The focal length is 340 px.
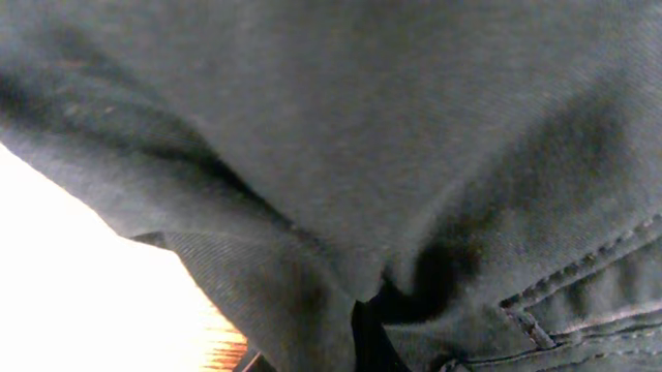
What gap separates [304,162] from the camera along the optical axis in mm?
100

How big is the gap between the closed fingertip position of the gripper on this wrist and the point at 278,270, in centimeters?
1.8

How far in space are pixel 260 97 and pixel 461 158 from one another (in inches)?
2.49

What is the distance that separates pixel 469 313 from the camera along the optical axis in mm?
120

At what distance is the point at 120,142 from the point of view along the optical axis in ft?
0.304

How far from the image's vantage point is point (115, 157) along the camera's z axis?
92mm

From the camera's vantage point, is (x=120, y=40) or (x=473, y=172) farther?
(x=473, y=172)

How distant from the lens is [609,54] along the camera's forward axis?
9.3 cm

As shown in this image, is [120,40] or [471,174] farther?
[471,174]

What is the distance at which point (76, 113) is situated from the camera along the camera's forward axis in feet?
0.293

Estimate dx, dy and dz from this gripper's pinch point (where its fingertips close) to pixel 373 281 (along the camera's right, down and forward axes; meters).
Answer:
(0.015, -0.002, 0.017)

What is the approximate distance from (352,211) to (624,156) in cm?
8.9

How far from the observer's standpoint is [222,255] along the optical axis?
0.098 m

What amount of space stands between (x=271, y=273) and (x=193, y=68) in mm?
61

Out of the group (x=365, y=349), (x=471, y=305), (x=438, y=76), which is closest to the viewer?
(x=365, y=349)

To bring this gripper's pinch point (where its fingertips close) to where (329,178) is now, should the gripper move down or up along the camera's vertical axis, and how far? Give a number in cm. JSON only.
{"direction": "up", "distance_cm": 3.6}

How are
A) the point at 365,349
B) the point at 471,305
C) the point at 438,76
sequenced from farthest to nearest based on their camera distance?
the point at 471,305 > the point at 438,76 > the point at 365,349

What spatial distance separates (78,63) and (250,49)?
0.044 meters

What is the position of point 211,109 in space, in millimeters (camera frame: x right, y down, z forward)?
(-33, -22, 93)

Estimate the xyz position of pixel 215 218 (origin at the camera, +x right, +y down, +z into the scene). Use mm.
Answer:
(-34, 9, 97)

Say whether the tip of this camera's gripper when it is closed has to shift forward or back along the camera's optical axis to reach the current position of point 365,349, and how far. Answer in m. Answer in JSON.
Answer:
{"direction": "back", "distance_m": 0.033}

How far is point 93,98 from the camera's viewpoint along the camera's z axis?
0.293 feet

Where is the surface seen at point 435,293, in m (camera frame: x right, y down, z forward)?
(0.037, 0.038, 0.120)

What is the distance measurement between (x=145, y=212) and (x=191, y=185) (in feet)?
0.047

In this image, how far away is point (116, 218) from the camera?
9.4 centimetres

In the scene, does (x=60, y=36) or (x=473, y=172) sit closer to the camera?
(x=60, y=36)

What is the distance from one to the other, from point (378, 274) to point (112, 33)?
3.96 inches
